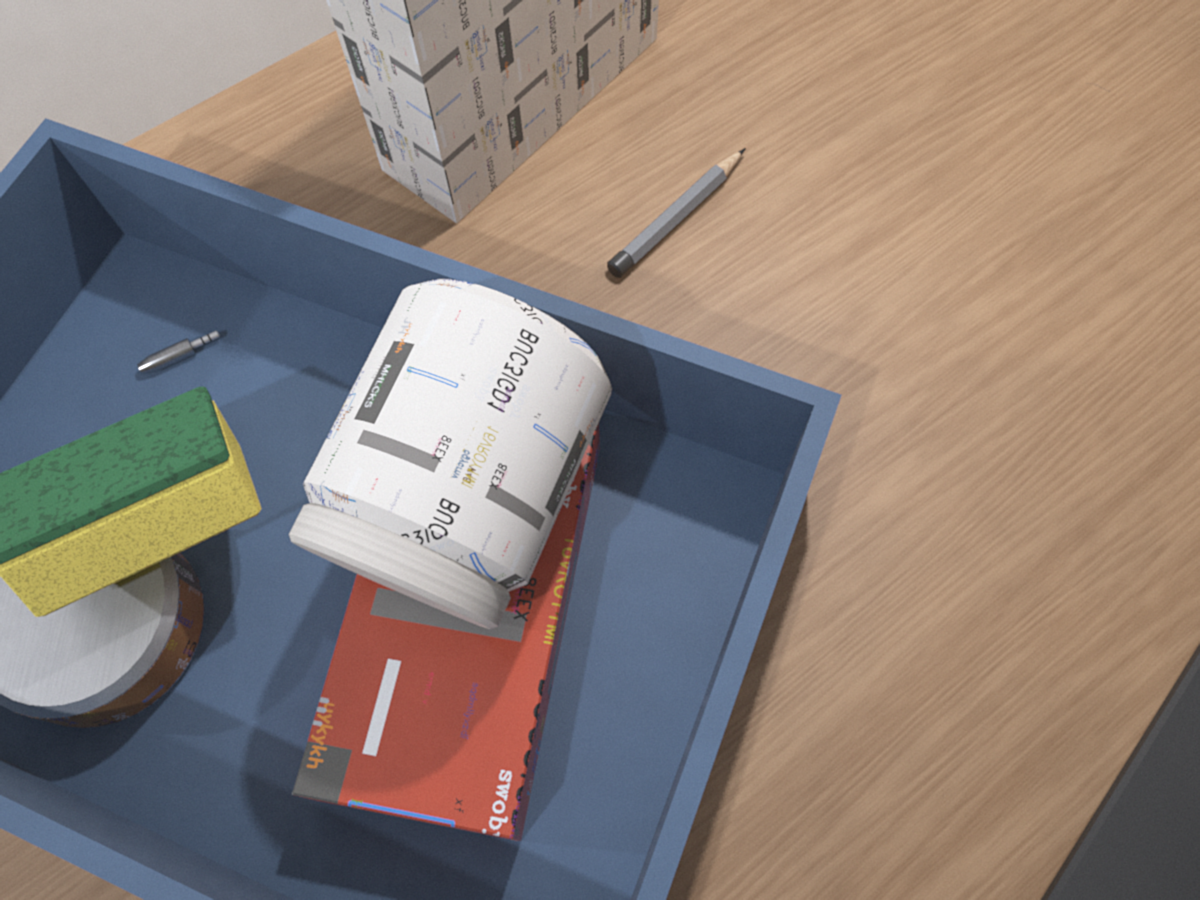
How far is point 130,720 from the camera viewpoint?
1.319 feet

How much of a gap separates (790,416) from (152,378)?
1.006 ft

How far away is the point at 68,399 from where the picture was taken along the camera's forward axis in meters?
0.463

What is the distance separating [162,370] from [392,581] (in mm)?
235

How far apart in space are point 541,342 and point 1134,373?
31.3cm

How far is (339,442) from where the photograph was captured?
12.76 inches

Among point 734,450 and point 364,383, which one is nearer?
point 364,383

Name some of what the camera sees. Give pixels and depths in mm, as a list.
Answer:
- plug (173, 353): 464 mm
- can (101, 647): 379 mm

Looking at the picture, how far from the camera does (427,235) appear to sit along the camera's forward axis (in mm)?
503

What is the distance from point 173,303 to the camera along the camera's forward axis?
0.485m

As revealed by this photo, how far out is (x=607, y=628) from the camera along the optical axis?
415mm

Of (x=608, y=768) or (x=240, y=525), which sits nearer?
(x=608, y=768)

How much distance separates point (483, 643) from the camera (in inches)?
14.79

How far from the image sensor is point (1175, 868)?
36.8 centimetres

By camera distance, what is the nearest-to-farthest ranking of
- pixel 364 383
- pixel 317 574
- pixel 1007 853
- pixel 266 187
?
pixel 364 383 < pixel 1007 853 < pixel 317 574 < pixel 266 187

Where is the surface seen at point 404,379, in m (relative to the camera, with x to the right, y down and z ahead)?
(-0.065, -0.024, 0.321)

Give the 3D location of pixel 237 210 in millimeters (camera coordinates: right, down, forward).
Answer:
(-162, -107, 427)

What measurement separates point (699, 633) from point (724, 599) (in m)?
0.019
